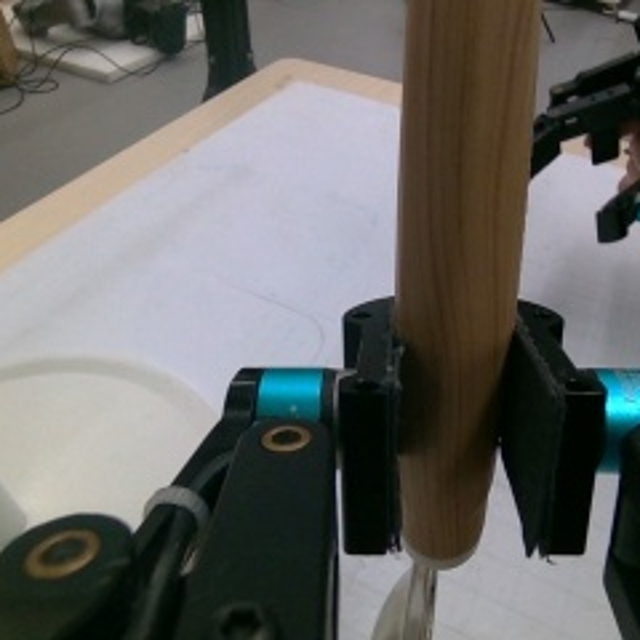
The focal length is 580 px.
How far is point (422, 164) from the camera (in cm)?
8.0
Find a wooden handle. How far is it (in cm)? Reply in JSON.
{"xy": [473, 36], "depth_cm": 7.2}
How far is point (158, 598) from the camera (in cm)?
5.5
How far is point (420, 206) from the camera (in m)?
0.08
